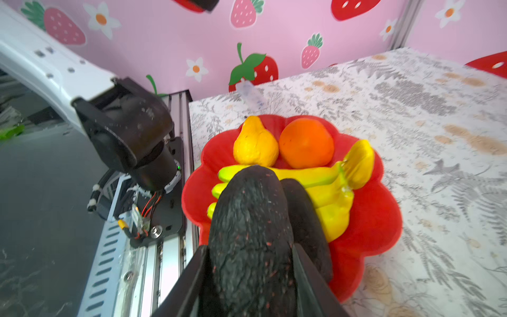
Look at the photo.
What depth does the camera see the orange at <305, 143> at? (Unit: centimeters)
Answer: Approximately 24.2 centimeters.
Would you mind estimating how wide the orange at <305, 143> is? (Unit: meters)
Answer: Approximately 0.076 meters.
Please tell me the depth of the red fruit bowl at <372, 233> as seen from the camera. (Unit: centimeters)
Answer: Looks like 18.0 centimeters.
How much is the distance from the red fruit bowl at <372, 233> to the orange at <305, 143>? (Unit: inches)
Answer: Around 4.7 inches.
